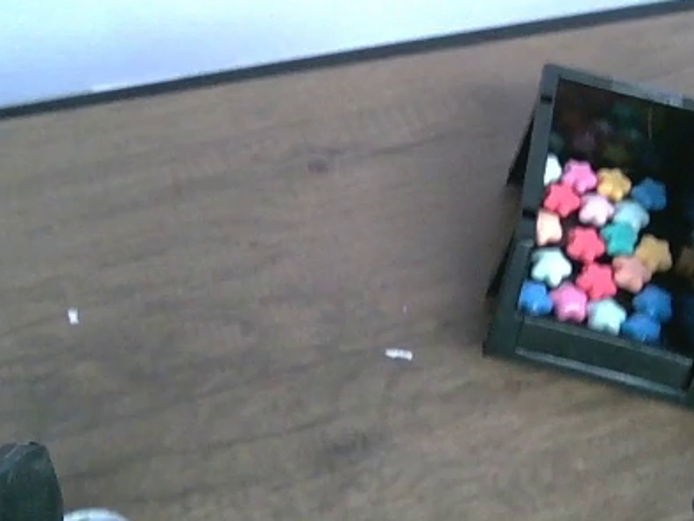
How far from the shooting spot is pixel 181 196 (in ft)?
1.454

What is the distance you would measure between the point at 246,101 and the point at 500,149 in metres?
0.184

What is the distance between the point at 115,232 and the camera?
425mm

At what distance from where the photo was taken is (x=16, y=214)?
42.8cm

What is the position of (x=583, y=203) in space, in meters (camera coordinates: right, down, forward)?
(0.154, -0.037, 0.444)

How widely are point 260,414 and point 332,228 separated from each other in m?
0.127

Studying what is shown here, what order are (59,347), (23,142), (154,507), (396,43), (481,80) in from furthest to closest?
1. (396,43)
2. (481,80)
3. (23,142)
4. (59,347)
5. (154,507)

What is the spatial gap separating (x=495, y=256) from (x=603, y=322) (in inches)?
3.00

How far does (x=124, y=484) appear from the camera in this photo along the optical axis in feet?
1.126

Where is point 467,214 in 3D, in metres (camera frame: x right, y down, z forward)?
(0.079, -0.030, 0.449)

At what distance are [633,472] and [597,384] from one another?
0.165ft

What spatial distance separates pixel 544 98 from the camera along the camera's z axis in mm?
403

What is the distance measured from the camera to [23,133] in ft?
1.523

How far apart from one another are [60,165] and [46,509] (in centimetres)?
39.5

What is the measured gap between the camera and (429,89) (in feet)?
1.686

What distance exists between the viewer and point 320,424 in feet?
1.198

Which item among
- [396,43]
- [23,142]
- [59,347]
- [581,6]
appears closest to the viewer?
[59,347]

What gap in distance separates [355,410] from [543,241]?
15.8cm

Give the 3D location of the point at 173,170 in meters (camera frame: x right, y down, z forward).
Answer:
(-0.113, -0.059, 0.455)

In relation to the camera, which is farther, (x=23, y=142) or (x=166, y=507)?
(x=23, y=142)

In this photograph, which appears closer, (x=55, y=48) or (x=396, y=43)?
(x=55, y=48)

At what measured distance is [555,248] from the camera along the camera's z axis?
42.8 centimetres

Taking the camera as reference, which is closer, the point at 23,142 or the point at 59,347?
the point at 59,347
